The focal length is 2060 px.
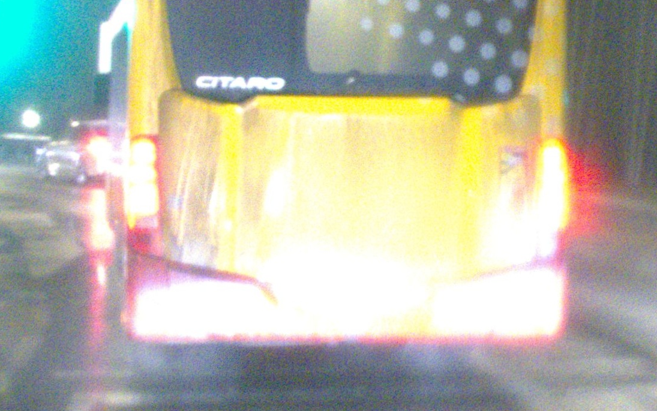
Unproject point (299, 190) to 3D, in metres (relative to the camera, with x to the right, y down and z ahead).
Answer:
(-0.16, -0.08, 11.02)

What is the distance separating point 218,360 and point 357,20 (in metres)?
1.96

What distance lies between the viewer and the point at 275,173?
1102 cm

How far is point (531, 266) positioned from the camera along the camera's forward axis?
1117 centimetres

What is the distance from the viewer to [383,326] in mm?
11091

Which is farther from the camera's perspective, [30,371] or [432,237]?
[30,371]

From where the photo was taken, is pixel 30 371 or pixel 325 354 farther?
pixel 30 371

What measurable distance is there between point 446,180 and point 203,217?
1.32m

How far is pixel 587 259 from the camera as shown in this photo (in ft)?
36.8

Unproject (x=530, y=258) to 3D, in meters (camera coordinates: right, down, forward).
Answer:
(1.10, 0.29, 11.17)

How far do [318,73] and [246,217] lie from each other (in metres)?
0.85

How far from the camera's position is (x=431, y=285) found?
36.5 feet

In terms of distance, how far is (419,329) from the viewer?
437 inches

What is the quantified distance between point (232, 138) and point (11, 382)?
8.40 feet

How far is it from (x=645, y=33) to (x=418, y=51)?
154 ft

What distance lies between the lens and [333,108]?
11006 millimetres

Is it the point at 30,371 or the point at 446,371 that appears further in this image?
the point at 30,371

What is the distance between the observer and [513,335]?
11.2 meters

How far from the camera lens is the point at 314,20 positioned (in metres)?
11.0

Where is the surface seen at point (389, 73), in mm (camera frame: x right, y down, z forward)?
(330, -704, 11042)

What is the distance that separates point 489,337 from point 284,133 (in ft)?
5.13
